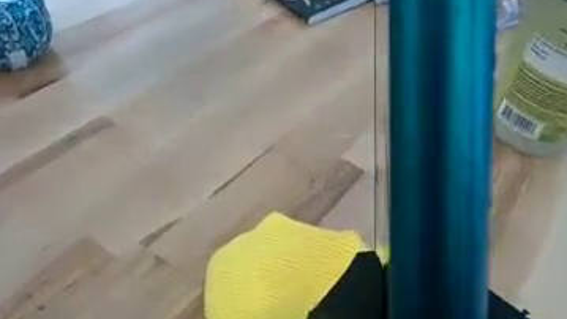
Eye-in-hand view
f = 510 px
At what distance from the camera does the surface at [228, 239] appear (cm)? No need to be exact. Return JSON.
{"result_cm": 28}
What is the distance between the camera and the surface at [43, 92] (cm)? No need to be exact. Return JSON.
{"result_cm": 36}
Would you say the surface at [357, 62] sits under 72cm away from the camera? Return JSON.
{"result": true}
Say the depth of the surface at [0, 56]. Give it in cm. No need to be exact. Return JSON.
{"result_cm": 35}
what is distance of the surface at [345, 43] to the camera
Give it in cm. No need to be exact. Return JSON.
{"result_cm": 43}
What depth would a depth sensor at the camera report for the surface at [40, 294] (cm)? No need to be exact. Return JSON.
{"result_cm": 25}
